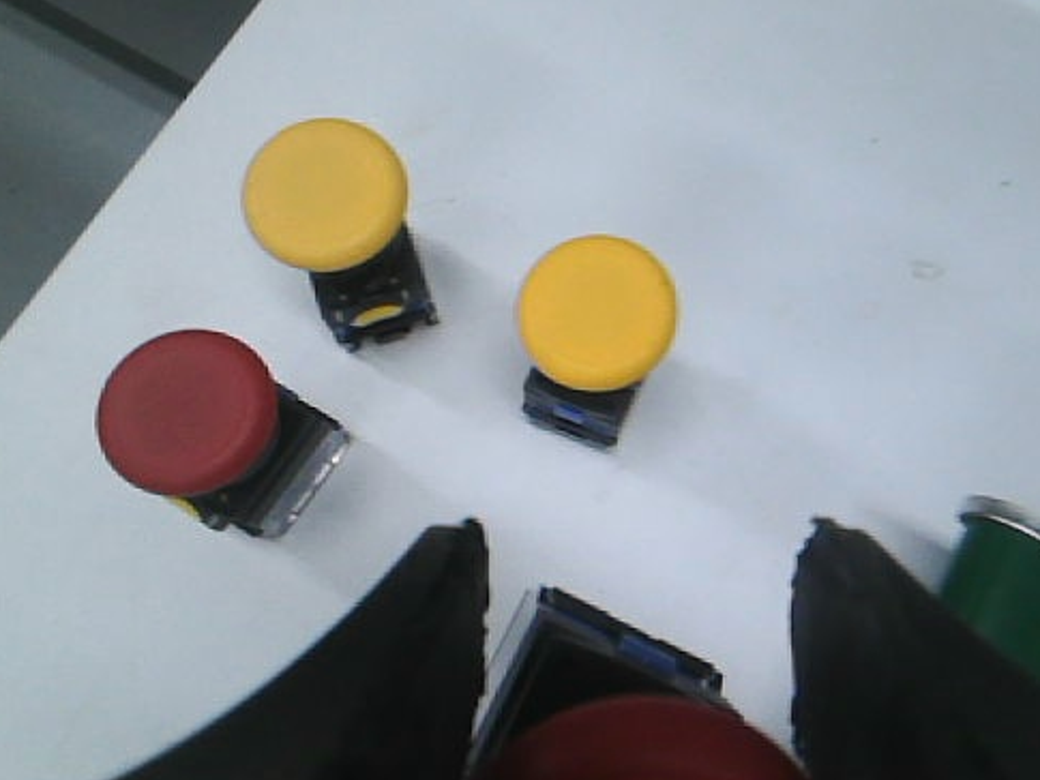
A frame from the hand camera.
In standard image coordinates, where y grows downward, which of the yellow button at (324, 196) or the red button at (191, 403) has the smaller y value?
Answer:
the yellow button
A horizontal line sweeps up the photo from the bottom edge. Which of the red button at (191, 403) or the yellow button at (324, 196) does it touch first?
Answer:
the red button
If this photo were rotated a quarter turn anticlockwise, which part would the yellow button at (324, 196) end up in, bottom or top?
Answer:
bottom
